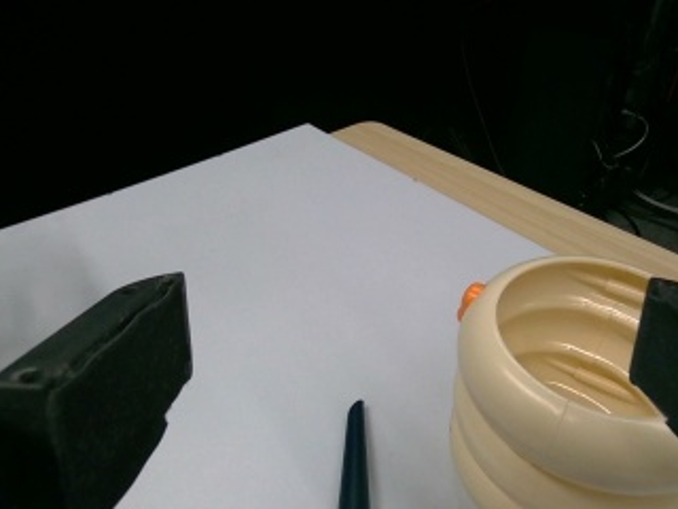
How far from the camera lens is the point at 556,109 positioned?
122.3cm

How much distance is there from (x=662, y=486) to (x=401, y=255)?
0.238 m

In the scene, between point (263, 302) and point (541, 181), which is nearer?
point (263, 302)

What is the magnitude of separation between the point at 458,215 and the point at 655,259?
155mm

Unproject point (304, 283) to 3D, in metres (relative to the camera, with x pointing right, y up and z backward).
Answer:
(-0.026, -0.022, -0.348)

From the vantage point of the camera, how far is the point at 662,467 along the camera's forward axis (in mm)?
136

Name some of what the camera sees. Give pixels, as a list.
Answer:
- cup [554,391]

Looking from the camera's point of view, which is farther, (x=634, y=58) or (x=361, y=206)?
(x=634, y=58)

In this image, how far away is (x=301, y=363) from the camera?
288 mm

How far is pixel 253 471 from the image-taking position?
0.237 metres

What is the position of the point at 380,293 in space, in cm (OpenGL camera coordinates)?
(3.0, -2.8, -32.8)

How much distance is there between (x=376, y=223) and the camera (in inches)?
15.64

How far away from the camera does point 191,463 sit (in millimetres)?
246

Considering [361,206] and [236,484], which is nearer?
[236,484]

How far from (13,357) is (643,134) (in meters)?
1.512

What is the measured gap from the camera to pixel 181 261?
38.7 centimetres

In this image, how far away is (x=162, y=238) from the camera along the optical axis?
0.416 metres

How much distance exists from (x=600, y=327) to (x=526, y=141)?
4.012ft
